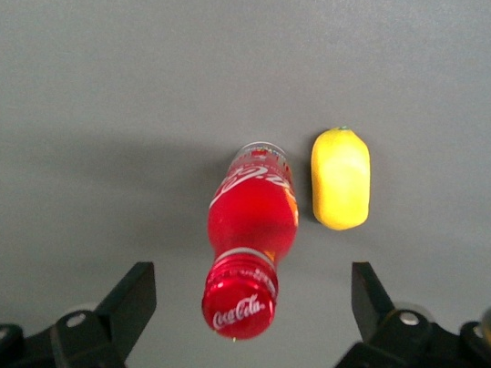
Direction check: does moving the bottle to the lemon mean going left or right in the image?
right
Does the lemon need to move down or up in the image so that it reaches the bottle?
down
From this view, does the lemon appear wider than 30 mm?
yes
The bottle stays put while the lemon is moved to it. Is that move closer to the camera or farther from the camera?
closer
